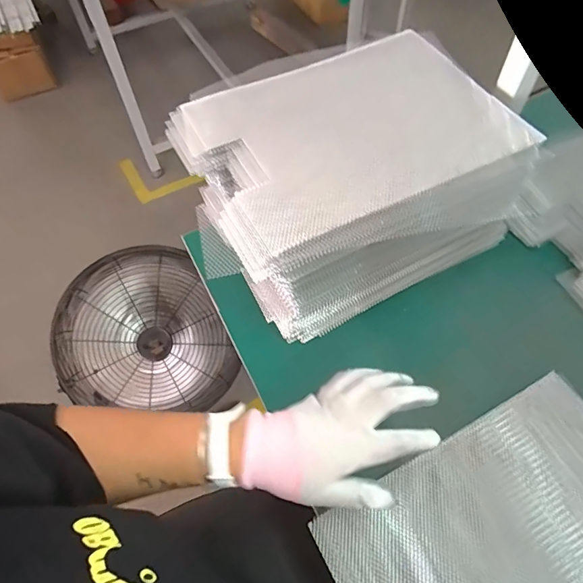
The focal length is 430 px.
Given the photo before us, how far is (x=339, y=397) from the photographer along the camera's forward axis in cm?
39.3

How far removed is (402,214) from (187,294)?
697 mm

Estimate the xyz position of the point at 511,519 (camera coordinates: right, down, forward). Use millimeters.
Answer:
(220, 228, 434)

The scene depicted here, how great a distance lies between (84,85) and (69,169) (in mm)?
383

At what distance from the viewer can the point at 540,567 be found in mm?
409

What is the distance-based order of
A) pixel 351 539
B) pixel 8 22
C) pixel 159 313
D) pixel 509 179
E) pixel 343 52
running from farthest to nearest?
pixel 8 22 → pixel 159 313 → pixel 343 52 → pixel 509 179 → pixel 351 539

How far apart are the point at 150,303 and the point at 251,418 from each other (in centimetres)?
70.4

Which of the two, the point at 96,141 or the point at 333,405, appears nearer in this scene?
the point at 333,405

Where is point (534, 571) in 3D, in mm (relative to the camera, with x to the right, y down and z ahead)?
(230, 264, 409)

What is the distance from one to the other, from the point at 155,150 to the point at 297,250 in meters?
1.463

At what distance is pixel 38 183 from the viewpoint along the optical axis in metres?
1.995

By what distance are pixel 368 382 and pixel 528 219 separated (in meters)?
0.360

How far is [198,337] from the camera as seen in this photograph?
1054mm

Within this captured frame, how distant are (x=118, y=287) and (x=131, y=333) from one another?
0.113m

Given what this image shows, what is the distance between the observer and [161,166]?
5.518ft

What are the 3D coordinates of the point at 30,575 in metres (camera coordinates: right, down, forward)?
(-0.126, 0.137, 0.209)

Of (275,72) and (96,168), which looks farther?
(96,168)

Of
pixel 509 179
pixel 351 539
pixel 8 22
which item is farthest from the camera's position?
pixel 8 22

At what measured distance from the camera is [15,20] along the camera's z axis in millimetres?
1302

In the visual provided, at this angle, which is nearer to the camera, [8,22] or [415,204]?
[415,204]

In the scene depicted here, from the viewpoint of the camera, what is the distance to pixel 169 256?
1030 millimetres

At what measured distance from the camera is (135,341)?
101.2 cm

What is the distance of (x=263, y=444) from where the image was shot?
1.222 feet
